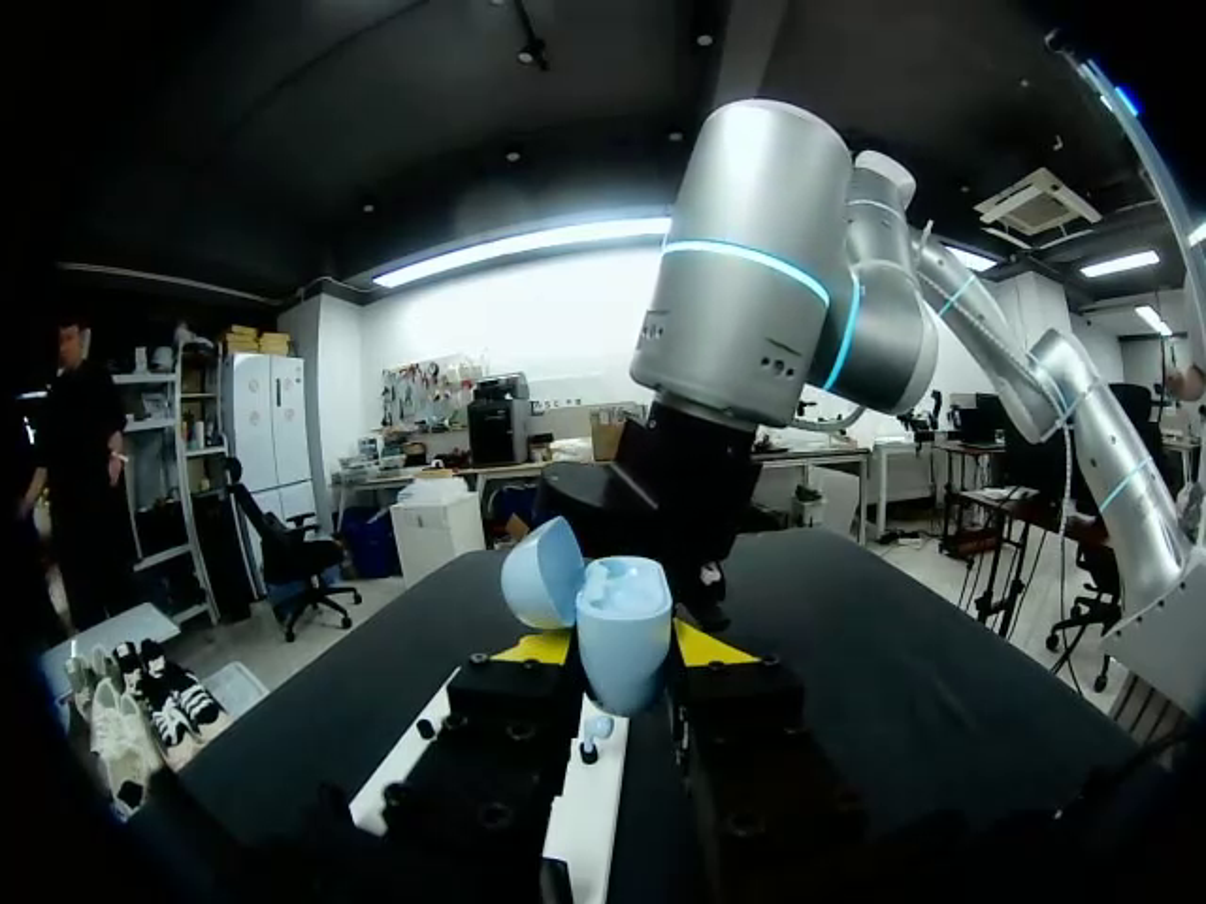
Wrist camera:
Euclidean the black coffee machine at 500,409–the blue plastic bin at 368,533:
140cm
